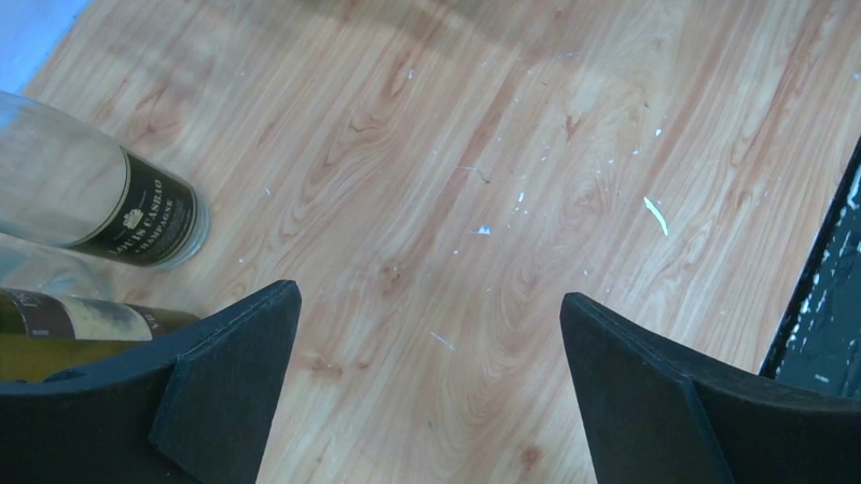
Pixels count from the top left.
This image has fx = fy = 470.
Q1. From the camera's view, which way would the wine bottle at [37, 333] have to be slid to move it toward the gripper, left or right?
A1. Right.

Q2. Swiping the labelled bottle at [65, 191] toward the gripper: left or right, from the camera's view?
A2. Right.

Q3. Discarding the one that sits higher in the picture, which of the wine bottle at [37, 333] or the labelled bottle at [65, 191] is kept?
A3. The wine bottle.

